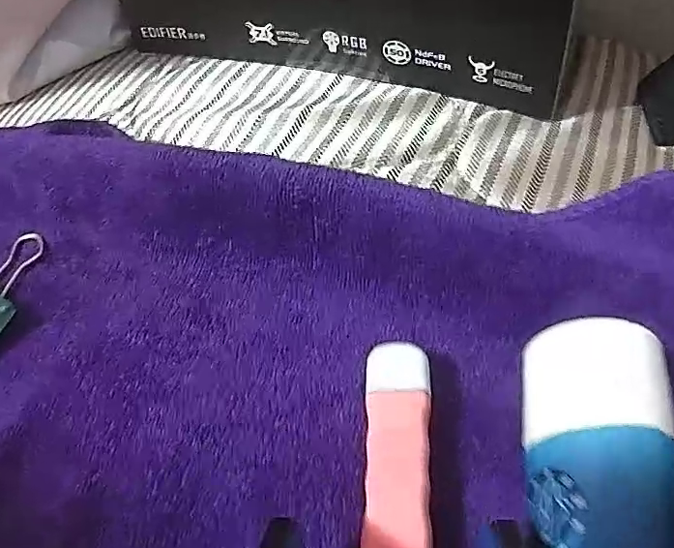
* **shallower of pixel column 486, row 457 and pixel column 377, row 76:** pixel column 486, row 457
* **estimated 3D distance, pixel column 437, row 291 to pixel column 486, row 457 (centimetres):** 5
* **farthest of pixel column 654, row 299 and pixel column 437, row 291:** pixel column 437, row 291
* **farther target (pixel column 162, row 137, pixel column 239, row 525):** pixel column 162, row 137
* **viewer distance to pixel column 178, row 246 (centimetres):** 19
